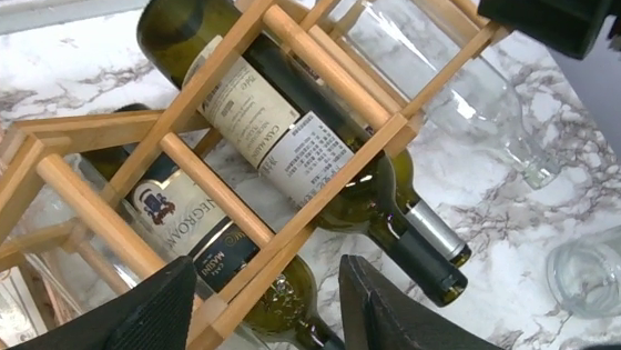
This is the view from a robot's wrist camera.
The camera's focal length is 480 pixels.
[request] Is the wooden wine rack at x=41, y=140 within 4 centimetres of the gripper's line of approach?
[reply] no
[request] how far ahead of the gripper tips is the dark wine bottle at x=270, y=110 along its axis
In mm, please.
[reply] around 166 millimetres
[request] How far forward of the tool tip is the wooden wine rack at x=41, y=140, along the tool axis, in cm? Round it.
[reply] around 8 centimetres
